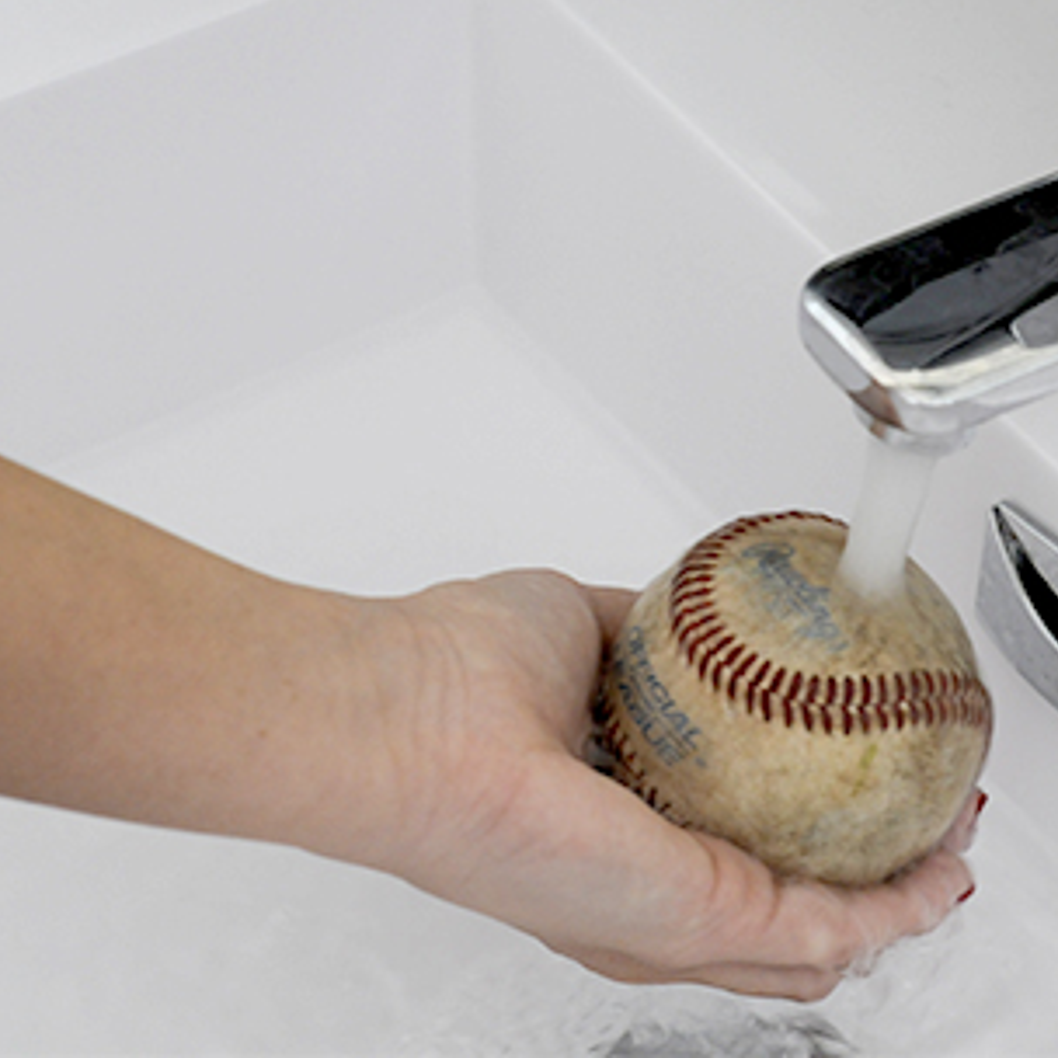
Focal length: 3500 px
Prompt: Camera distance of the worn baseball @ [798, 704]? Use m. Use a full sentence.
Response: The worn baseball @ [798, 704] lies at roughly 0.676 meters from the camera.

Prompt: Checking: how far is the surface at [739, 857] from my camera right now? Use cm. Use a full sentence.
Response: Along the camera's viewing axis, the surface at [739, 857] is 68.6 centimeters out.

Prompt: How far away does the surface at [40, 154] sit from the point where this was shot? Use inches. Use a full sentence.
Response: The z-distance from the camera to the surface at [40, 154] is 32.5 inches.

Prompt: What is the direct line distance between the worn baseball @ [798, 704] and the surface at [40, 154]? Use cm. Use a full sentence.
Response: The surface at [40, 154] lies at a distance from the worn baseball @ [798, 704] of about 26.2 centimeters.

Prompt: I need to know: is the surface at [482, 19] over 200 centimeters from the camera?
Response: No.

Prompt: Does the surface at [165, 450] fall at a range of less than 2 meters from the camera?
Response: Yes.

